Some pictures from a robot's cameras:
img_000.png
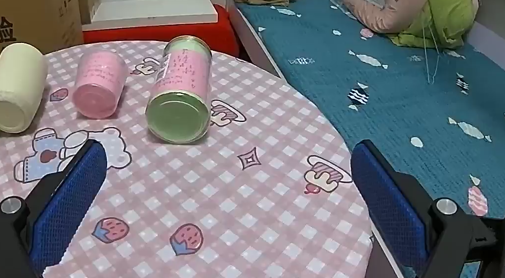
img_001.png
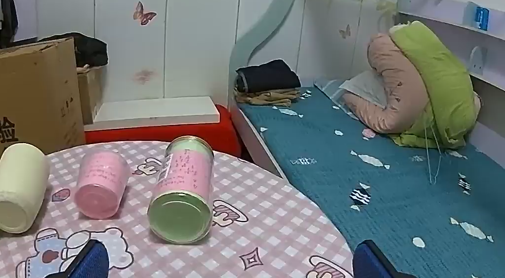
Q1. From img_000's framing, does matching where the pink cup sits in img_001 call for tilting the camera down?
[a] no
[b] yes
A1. a

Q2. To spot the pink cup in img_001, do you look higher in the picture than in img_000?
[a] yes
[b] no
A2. b

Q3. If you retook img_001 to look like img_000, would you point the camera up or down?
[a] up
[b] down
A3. b

